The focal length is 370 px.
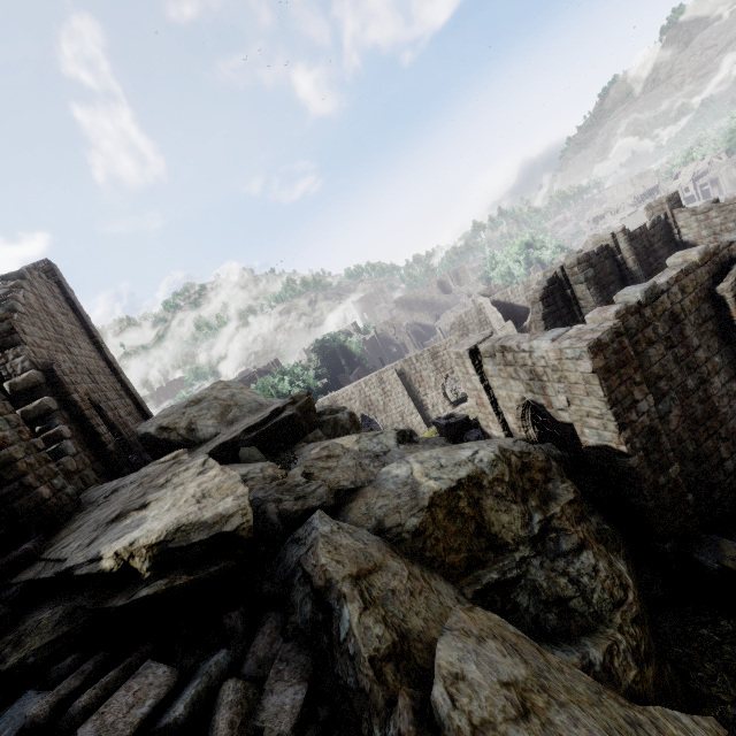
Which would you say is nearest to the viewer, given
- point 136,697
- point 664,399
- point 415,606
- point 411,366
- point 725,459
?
point 136,697

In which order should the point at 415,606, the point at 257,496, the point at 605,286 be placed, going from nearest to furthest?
the point at 415,606 < the point at 257,496 < the point at 605,286

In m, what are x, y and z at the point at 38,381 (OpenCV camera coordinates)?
(-9.97, 0.40, 11.14)

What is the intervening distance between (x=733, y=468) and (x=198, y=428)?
56.9 ft

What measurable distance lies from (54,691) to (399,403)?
2856 cm

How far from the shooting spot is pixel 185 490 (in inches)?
257

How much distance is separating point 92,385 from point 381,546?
16142mm

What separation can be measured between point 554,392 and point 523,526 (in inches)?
183

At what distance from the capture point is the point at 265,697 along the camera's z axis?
3738 millimetres

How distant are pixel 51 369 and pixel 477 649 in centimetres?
1427

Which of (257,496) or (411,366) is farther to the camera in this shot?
(411,366)

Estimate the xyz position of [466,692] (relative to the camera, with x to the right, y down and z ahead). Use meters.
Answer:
(0.69, 2.29, 2.59)

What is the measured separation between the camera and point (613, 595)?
632 centimetres

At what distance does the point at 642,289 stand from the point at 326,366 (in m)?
49.4

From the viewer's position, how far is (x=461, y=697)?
2.54 m

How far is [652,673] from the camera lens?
5.74 m

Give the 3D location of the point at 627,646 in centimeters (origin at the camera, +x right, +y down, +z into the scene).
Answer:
(385, 414, 546)

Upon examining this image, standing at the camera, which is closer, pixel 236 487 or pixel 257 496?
pixel 236 487

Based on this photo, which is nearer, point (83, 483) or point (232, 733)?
point (232, 733)

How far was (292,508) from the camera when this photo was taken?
7.49 m

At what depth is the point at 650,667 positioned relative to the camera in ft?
18.8

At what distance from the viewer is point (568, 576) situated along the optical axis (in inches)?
251

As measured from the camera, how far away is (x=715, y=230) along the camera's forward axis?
69.3 feet
